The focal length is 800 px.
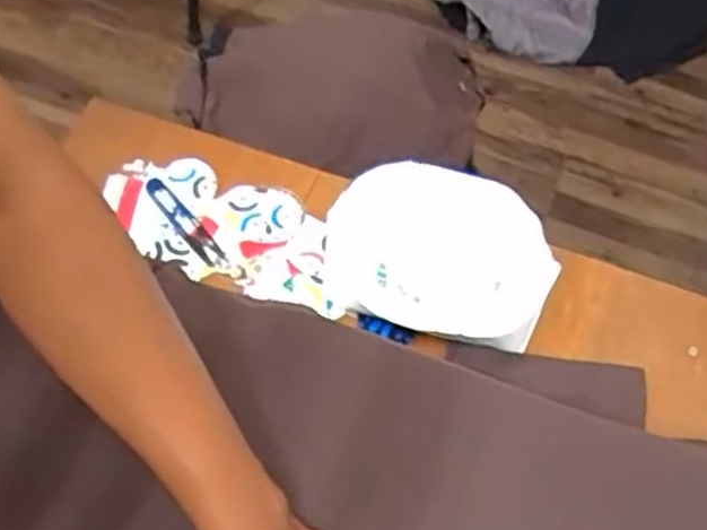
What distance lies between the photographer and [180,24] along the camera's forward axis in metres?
1.921

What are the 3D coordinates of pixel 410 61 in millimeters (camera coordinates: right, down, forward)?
(78, -278, 1096)

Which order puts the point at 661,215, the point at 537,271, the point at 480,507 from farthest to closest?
the point at 661,215 > the point at 537,271 > the point at 480,507

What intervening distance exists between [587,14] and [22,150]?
6.290 feet

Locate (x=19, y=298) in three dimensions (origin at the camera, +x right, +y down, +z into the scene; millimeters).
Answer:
(-168, 17, 400)

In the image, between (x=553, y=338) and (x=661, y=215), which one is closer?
(x=553, y=338)

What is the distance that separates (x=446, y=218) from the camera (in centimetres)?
71.9

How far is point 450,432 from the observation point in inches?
21.39

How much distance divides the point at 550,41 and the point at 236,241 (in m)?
1.647

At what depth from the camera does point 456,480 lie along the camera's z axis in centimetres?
53.0

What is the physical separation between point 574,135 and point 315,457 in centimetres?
153.3

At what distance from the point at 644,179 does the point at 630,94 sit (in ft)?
0.803

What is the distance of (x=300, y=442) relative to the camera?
543 millimetres

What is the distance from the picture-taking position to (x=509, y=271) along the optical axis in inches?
27.45

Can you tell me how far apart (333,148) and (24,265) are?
698mm

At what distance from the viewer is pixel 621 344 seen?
696mm

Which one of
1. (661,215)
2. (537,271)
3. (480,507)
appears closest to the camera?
(480,507)

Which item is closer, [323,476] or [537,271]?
[323,476]

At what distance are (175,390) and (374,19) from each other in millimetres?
891

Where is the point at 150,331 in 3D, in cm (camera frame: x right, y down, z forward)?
(-10.7, 3.5, 42.0)

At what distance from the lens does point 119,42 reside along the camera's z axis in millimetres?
1910

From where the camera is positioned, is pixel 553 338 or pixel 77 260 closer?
pixel 77 260

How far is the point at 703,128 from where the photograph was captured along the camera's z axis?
1974 millimetres
